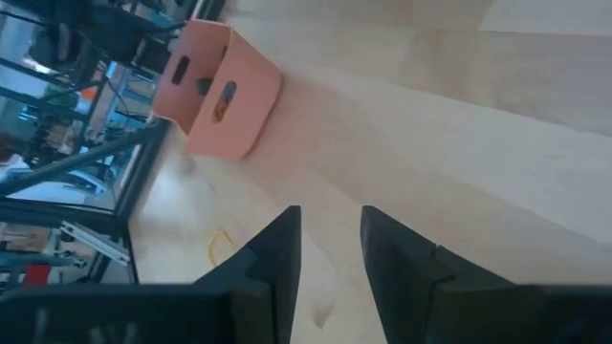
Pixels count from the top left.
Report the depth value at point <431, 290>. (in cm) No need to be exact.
6 centimetres
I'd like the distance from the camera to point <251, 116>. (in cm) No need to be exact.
34 centimetres
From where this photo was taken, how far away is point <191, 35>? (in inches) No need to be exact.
17 inches
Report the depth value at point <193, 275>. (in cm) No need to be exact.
39 centimetres
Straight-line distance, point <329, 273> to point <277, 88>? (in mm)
216 millimetres
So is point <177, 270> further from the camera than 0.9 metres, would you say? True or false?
false
